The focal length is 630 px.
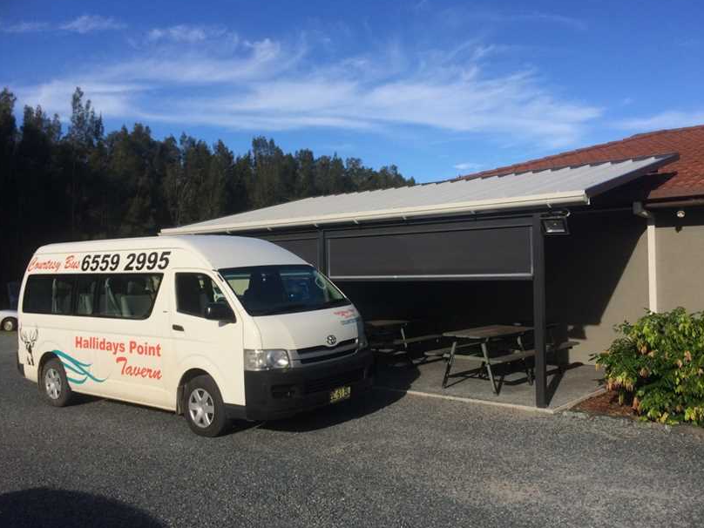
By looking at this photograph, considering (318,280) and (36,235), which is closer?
(318,280)

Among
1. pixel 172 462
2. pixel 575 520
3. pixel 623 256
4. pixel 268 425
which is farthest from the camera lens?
pixel 623 256

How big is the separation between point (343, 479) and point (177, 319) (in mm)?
2877

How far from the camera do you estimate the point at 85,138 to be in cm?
3445

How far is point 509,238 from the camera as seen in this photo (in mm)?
8100

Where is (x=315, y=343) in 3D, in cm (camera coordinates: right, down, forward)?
(-39, 87, 681)

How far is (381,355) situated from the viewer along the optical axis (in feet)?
38.4

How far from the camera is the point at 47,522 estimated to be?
4718 mm

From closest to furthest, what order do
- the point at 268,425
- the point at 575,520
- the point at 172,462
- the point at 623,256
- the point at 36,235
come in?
the point at 575,520, the point at 172,462, the point at 268,425, the point at 623,256, the point at 36,235

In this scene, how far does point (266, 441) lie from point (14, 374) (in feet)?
25.0

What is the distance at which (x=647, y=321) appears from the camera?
7.38 m

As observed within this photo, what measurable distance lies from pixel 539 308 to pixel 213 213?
122 feet

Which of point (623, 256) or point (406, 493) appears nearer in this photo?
point (406, 493)

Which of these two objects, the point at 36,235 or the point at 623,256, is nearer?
the point at 623,256

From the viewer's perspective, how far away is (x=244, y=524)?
4.59 m

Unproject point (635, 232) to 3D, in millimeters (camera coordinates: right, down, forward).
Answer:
(4510, -505, 10063)

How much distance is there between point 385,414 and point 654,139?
10.0 m

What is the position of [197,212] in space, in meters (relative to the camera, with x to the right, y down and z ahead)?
(-10.34, -3.46, 41.91)

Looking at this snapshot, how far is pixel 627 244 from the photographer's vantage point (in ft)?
33.3

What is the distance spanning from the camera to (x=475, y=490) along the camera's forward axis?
5155 mm

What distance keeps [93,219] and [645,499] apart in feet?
106

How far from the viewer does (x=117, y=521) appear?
4.70 meters

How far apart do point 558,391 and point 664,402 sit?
6.44 feet
